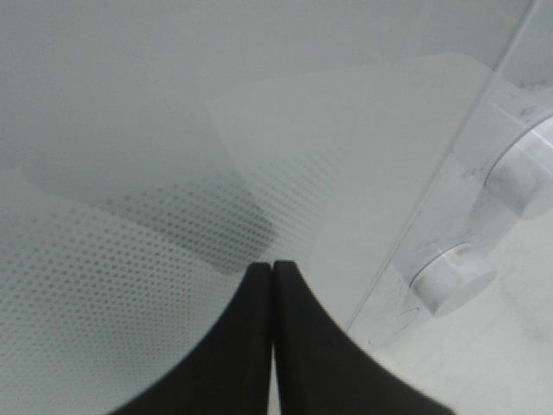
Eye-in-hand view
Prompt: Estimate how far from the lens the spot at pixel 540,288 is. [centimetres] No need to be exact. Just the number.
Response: 28

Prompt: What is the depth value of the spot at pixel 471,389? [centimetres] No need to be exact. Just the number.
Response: 26

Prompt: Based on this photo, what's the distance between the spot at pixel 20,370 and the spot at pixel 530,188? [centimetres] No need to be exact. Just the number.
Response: 14

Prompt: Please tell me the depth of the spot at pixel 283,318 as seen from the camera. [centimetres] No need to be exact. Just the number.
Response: 9

